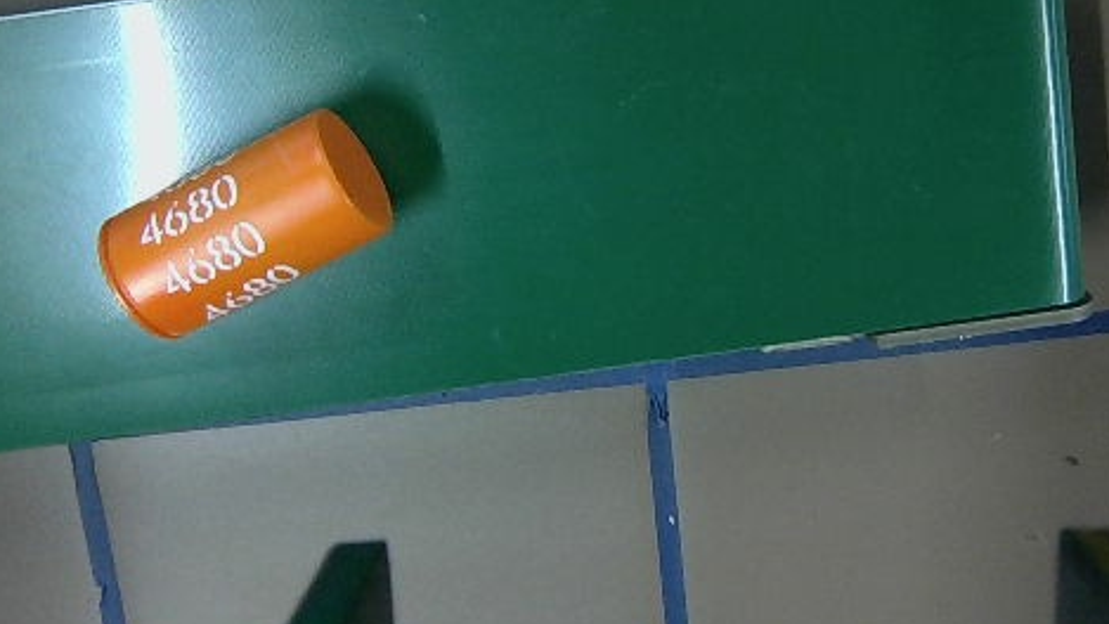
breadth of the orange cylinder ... 1.8 inches
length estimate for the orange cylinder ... 3.7 inches
